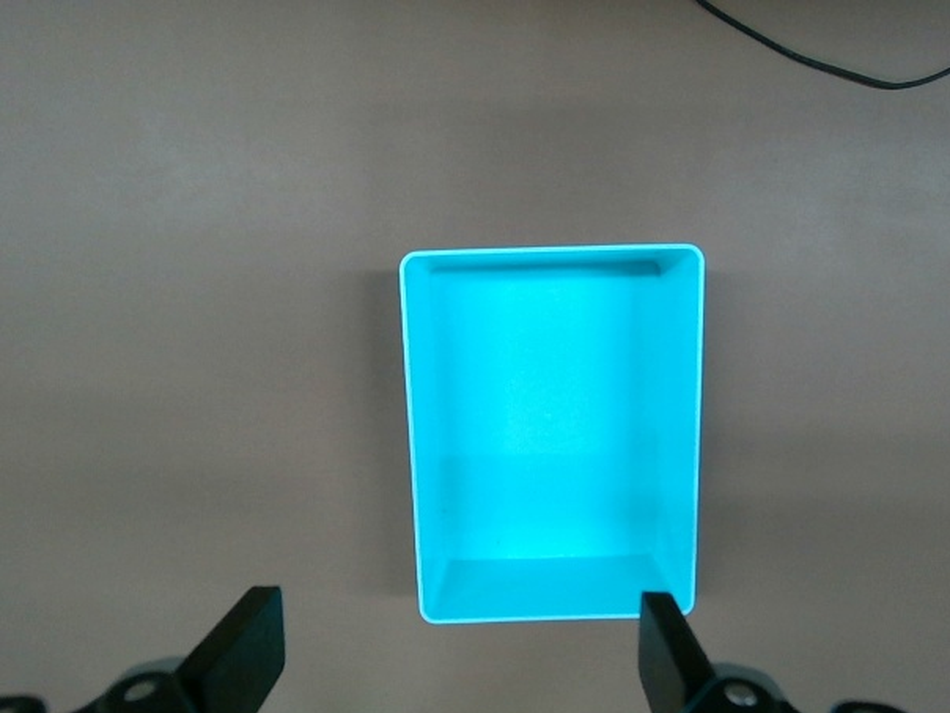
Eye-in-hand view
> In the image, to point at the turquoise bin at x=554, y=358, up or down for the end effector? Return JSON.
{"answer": "up"}
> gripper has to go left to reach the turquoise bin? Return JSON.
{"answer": false}
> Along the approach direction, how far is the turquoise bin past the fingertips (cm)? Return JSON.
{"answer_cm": 43.6}
